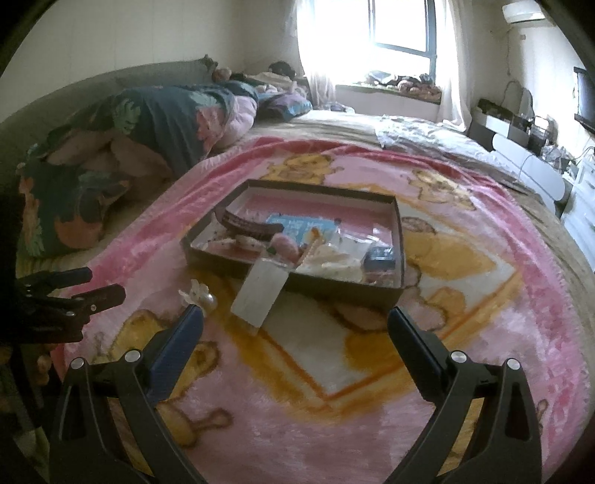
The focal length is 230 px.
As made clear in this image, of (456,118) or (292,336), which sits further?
(456,118)

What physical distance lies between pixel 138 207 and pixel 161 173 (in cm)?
12.7

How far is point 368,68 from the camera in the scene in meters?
2.175

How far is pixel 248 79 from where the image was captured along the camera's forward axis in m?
1.743

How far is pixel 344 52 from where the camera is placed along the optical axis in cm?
205.8

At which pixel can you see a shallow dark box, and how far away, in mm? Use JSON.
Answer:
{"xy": [400, 238], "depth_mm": 302}

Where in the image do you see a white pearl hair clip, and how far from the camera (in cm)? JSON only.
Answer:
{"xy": [198, 293], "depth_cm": 24.3}

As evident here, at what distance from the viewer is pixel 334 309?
253 millimetres

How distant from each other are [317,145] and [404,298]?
1.900ft

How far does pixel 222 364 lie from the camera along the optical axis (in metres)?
0.196

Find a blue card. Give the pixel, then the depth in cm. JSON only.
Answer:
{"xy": [301, 225], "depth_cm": 37.6}

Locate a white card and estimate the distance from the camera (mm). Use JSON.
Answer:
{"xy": [260, 295], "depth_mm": 240}

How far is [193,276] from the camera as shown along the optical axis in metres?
0.300

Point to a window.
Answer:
(394, 33)

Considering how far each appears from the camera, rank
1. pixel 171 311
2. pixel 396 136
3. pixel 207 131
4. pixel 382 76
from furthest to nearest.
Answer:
1. pixel 382 76
2. pixel 396 136
3. pixel 207 131
4. pixel 171 311

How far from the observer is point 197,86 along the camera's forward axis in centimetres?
68.4

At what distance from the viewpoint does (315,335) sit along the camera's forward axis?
0.227 meters

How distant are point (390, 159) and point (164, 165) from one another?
25.58 inches

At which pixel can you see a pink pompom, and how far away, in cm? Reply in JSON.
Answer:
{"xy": [284, 245], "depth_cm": 29.6}

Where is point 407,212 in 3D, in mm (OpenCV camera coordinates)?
(221, -63, 407)

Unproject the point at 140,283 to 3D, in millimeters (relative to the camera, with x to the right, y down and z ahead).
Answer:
(-234, 59, 284)

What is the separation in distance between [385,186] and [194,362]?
0.504 m

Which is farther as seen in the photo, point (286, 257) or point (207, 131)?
point (207, 131)
